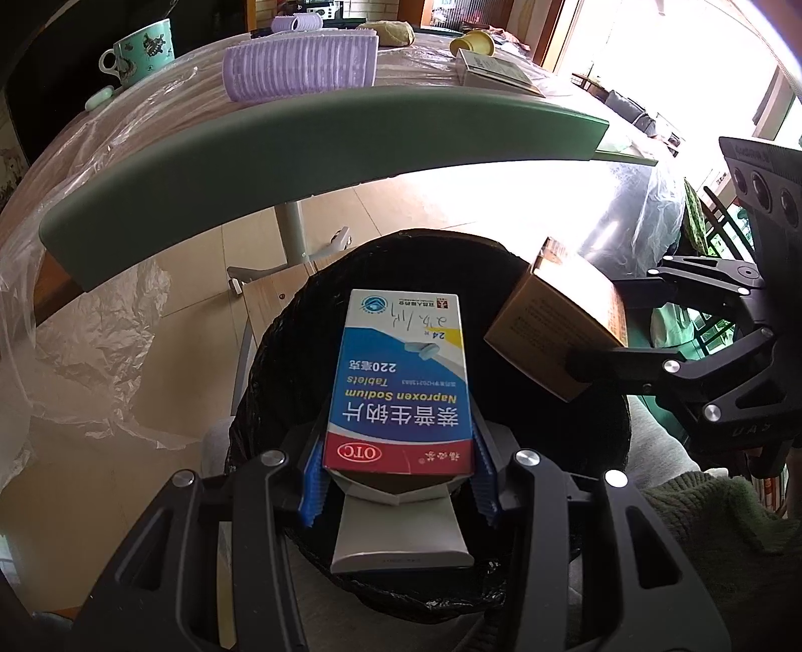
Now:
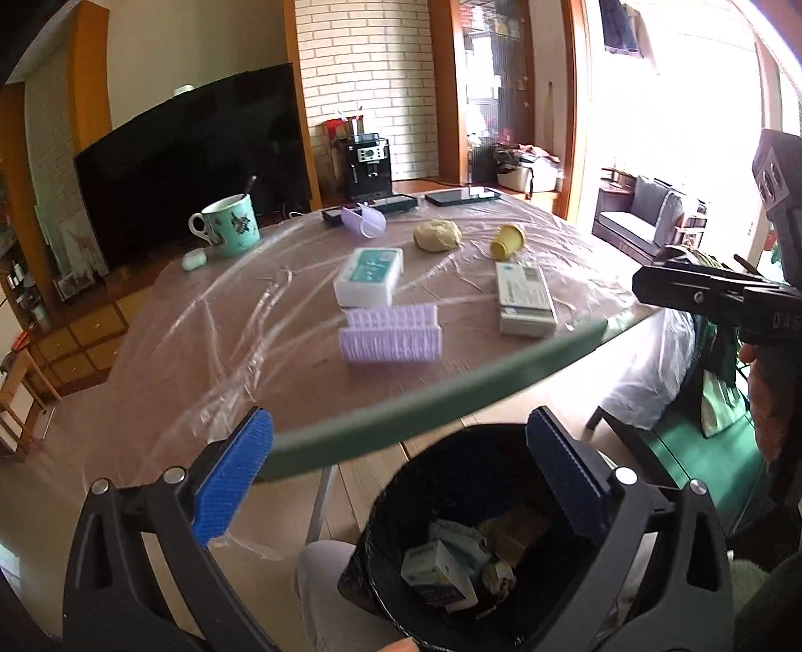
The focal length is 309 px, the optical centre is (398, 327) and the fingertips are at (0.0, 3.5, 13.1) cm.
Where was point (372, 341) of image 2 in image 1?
[269, 56]
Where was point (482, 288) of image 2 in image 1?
[439, 67]
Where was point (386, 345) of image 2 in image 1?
[290, 60]
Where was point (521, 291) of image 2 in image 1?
[493, 66]
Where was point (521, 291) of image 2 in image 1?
[492, 66]
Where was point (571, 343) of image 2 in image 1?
[562, 114]
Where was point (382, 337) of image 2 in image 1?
[285, 49]
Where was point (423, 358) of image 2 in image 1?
[348, 82]
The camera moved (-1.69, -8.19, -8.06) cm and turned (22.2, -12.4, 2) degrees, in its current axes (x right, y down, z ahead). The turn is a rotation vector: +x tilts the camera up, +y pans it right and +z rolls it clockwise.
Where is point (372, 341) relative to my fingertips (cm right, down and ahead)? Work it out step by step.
Same point in image 1: (269, 56)
Lens distortion: too large to triangulate
Depth ~ 21.2 cm
Right of the camera = (x - centre x) * depth / focal length = (372 - 398) * 21.2 / 309 = -1.8 cm
Down from the camera = (y - centre y) * depth / focal length = (341 - 327) * 21.2 / 309 = 1.0 cm
From the fingertips = (right, down, depth) - fingertips = (-1.8, 1.0, 21.2) - (0.0, 3.5, 13.1) = (-1.8, -2.5, 8.1) cm
Between the fingers? no
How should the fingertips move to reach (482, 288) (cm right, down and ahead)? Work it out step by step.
Same point in image 1: (439, 67)
Lens distortion: too large to triangulate
Depth ~ 30.5 cm
Right of the camera ~ 8.6 cm
Down from the camera ~ -4.0 cm
From the fingertips = (right, down, depth) - fingertips = (8.6, -4.0, 30.5) - (0.0, 3.5, 13.1) = (8.6, -7.5, 17.4) cm
Between the fingers? no
